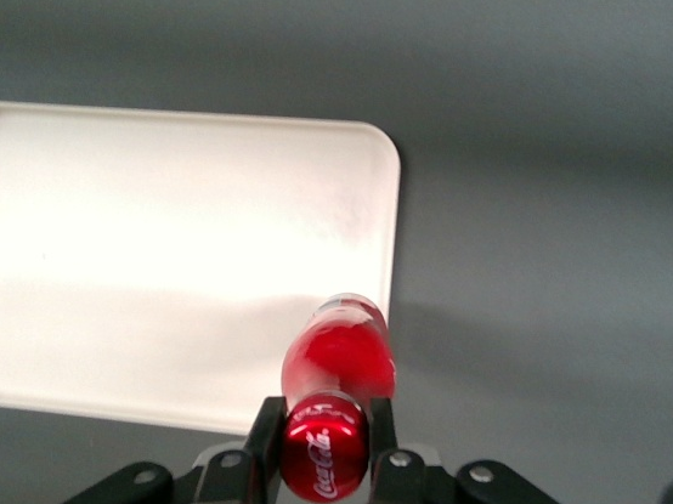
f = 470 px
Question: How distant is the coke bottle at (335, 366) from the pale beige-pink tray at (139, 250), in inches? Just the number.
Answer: 11.0

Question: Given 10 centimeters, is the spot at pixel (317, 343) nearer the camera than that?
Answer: No

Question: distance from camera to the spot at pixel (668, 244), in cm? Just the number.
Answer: 36.4

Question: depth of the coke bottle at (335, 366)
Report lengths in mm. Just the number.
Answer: 188

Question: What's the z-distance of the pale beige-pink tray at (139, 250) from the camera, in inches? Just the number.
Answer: 15.9

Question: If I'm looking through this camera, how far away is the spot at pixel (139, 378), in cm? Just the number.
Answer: 41.1

